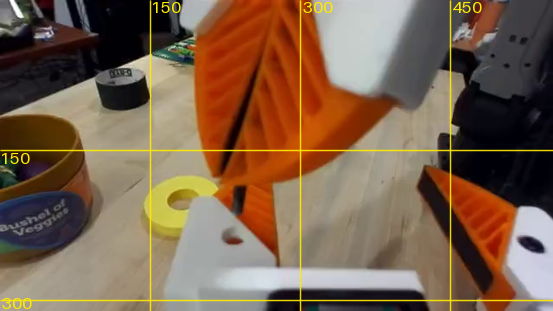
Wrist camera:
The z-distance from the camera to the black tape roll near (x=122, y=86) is 54.9 centimeters.
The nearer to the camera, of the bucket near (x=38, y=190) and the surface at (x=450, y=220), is the surface at (x=450, y=220).
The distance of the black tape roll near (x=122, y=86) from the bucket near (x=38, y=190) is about 32.0 centimeters.
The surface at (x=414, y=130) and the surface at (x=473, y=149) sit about 18.1 centimeters from each other.
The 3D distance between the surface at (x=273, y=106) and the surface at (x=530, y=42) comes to 33.2 centimeters.
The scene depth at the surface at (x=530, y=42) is 31.0 centimeters.
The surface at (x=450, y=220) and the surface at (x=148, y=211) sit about 31.4 centimeters from each other.
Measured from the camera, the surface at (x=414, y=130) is 58.1 centimeters away.
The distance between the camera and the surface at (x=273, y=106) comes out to 11.6 centimeters.
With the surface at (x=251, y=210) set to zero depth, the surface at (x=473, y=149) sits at 27.7 centimeters.
